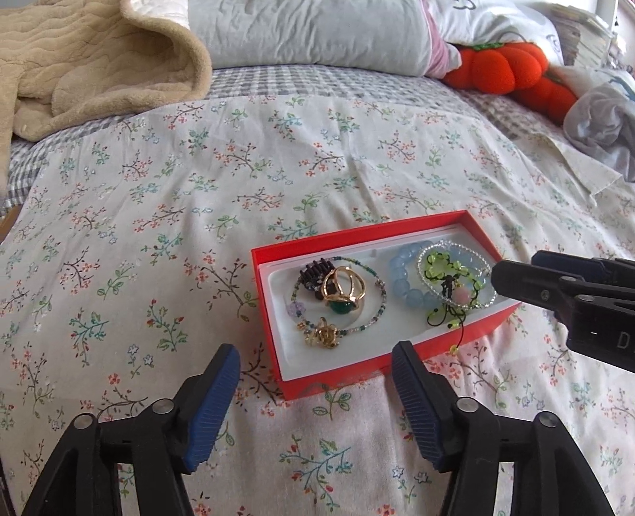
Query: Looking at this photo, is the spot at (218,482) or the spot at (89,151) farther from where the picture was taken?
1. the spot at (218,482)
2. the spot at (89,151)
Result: 2
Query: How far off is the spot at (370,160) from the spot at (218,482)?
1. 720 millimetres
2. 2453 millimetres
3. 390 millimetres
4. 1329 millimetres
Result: 3
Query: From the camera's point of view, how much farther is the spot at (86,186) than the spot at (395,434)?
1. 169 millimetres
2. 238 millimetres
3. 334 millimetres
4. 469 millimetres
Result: 1
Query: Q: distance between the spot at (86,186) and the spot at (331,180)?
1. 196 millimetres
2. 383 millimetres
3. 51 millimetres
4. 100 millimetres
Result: 2
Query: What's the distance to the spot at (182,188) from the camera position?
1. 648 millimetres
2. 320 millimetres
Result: 2
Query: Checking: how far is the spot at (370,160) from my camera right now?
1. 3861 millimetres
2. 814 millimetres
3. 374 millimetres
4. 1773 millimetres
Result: 3
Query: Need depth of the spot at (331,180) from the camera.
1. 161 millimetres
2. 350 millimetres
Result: 2
